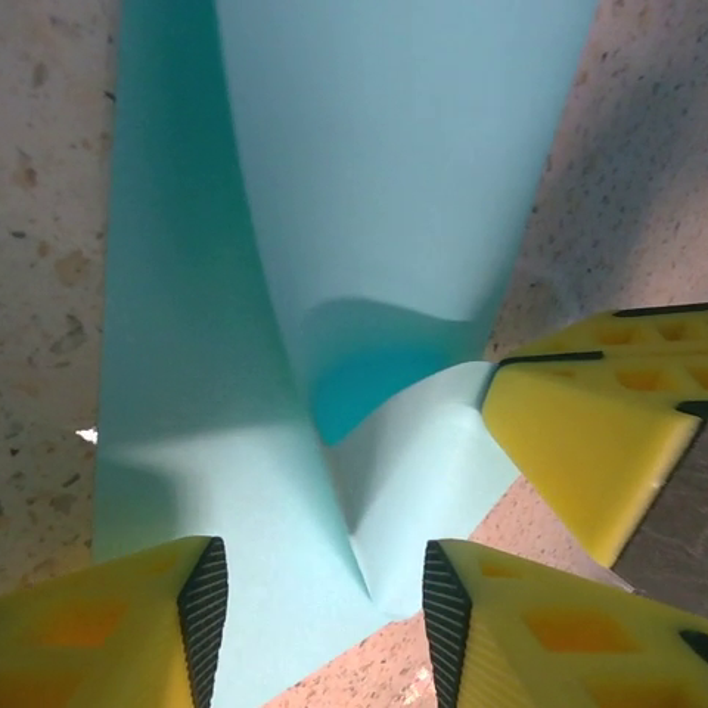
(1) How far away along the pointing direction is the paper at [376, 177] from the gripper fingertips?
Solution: ~32 mm
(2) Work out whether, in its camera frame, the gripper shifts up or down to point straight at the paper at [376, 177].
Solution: Up
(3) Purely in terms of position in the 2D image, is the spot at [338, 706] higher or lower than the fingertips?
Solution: Lower
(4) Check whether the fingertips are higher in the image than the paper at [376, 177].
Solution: No
